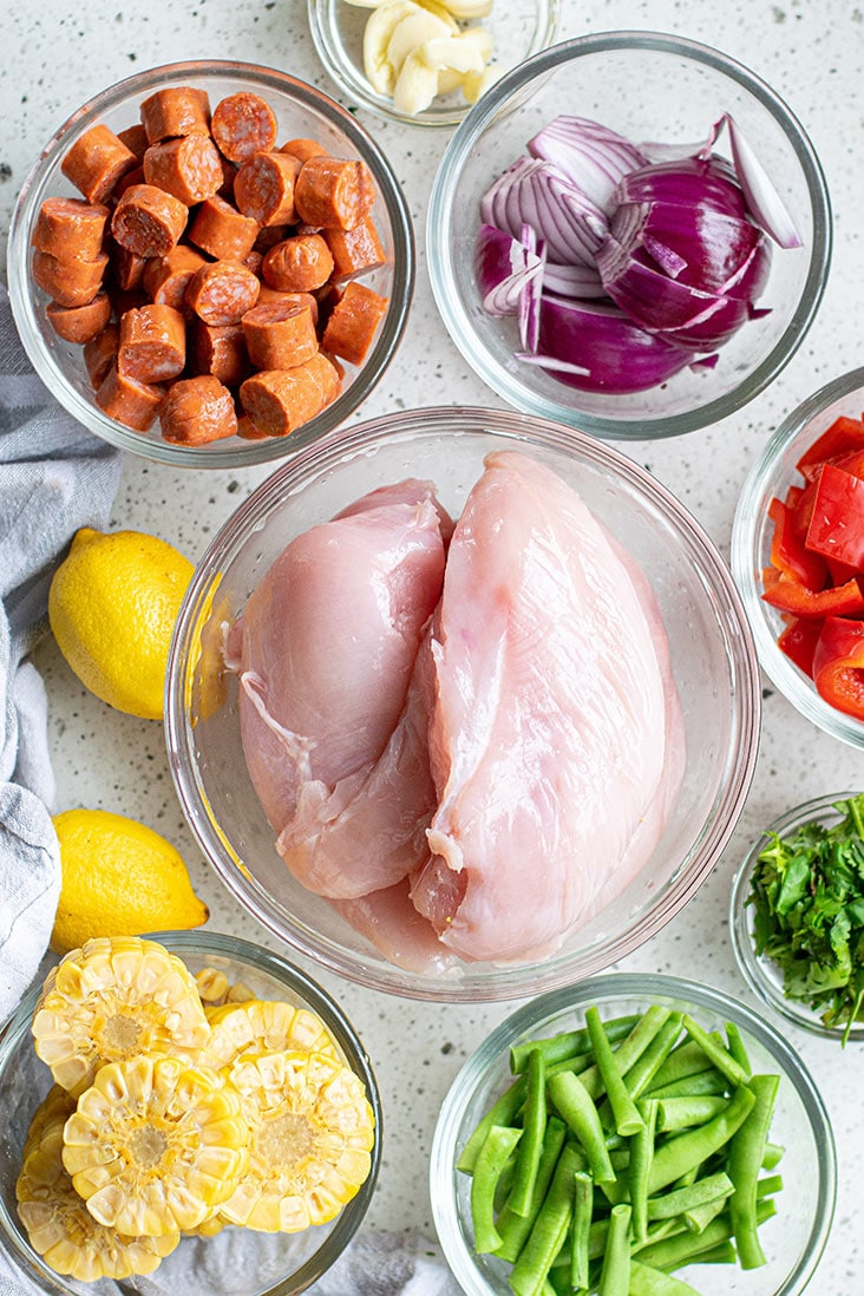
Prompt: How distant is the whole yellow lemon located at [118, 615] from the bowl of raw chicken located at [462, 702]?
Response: 17.6 centimetres.

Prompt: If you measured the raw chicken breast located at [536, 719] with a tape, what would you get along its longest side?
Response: 15.1 centimetres.

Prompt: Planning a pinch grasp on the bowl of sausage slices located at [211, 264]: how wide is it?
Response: 14.5 centimetres.

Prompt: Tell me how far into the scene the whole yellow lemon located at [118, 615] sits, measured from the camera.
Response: 71.8 centimetres.

